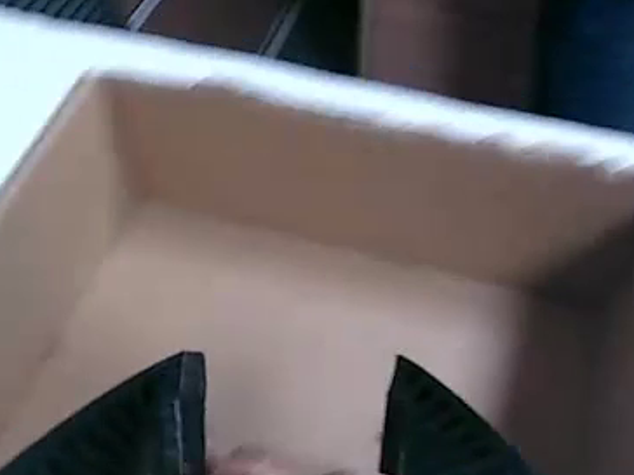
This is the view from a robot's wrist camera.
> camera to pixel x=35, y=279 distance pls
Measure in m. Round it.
0.21 metres
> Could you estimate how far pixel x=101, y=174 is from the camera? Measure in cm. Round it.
23 centimetres
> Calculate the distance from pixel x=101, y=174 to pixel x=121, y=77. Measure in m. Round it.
0.03 metres
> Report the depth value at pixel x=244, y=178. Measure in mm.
227 millimetres
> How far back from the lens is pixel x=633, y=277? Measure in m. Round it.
0.20 metres
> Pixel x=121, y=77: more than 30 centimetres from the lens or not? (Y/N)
N
